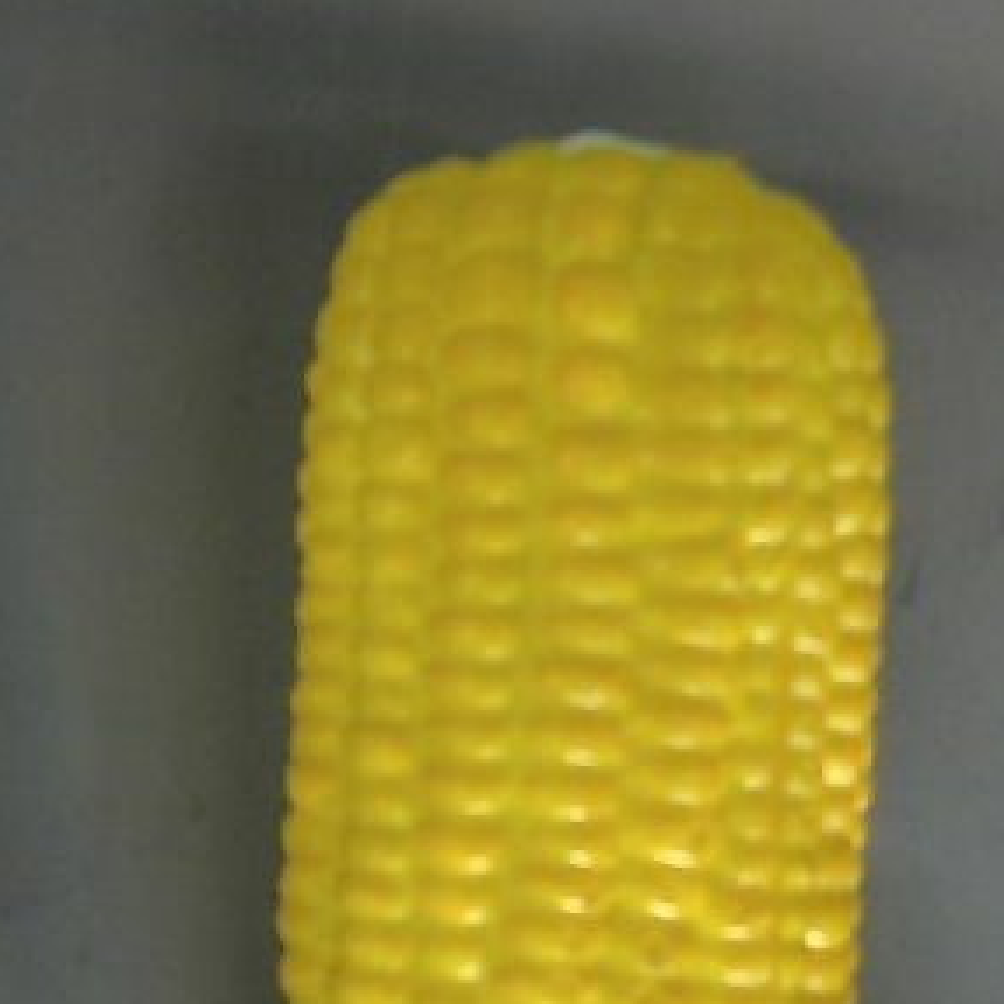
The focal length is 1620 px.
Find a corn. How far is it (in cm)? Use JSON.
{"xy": [596, 512], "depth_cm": 12.3}
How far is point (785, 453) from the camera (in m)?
0.12
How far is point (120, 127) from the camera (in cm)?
16.1
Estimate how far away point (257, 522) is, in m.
0.16
